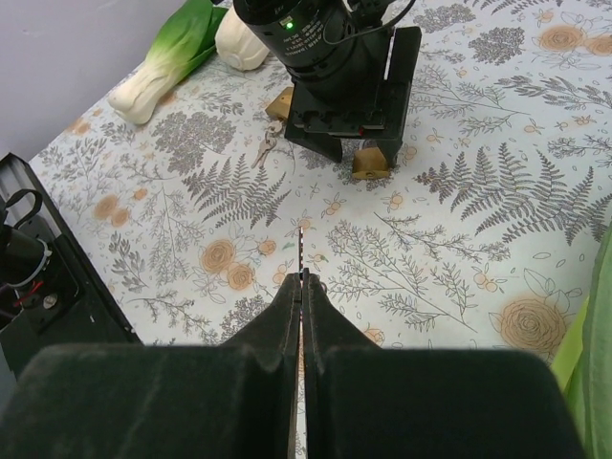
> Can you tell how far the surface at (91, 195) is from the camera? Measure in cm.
52.9 cm.
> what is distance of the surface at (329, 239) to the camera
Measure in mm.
362 mm.
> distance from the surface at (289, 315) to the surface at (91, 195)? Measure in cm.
52.9 cm.
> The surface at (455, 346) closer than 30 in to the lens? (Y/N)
Y.
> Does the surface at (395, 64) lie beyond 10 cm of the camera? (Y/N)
Y.
